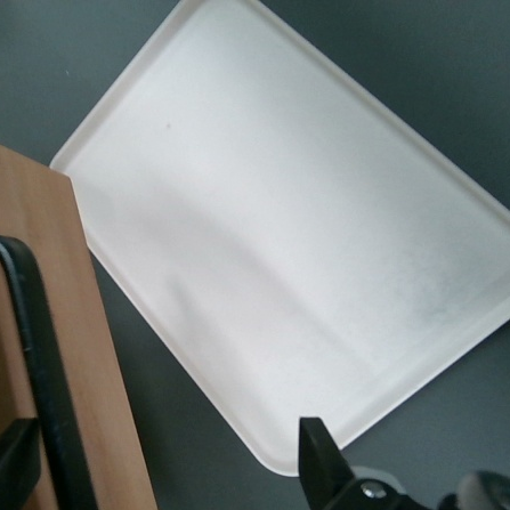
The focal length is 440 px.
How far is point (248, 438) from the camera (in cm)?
39.1
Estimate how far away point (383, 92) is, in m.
0.362
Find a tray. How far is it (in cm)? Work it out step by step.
Location: (313, 259)
Opposite edges: (150, 40), (425, 382)
Apparent span = √((425 - 150)² + (382 - 40)²) = 439 px
Physical span ≈ 39.7 cm
Depth = focal length · physical span / apparent span = 440 · 39.7 / 439 = 39.8 cm
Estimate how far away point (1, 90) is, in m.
0.502
